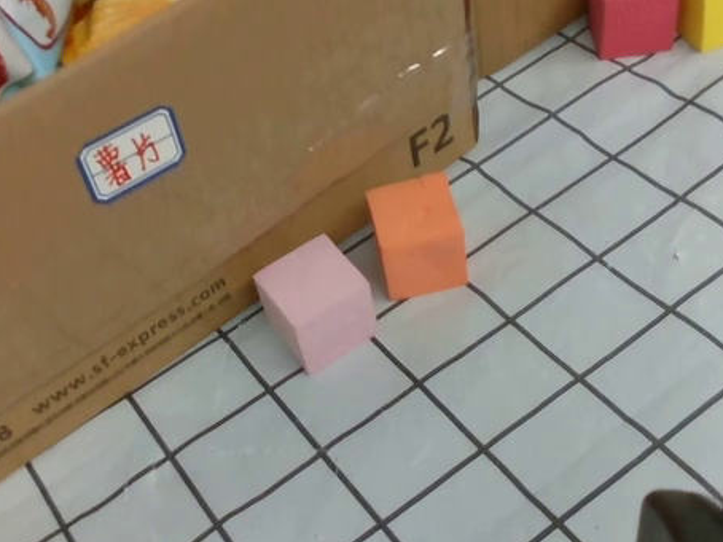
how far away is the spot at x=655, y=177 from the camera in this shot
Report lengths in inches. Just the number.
17.4
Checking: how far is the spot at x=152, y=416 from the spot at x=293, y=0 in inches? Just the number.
7.0
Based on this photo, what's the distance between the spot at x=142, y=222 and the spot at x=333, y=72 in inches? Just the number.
3.7
